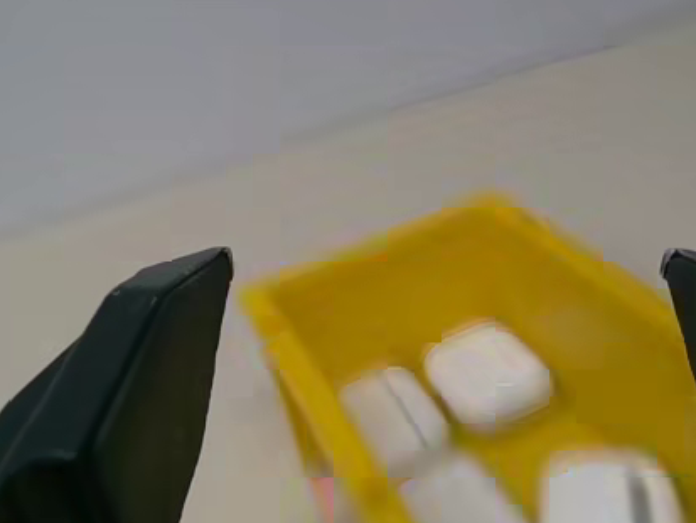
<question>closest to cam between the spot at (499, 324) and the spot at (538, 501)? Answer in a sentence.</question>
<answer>It's the spot at (538, 501).</answer>
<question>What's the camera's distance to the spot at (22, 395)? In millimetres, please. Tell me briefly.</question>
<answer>Approximately 67 mm.</answer>
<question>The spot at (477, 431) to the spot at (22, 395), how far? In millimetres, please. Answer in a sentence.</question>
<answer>It comes to 221 mm.</answer>
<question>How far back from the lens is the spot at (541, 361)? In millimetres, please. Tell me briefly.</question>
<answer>Somewhere near 274 mm.</answer>
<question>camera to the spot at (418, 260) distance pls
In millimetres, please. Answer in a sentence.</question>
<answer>I'd say 288 mm.</answer>
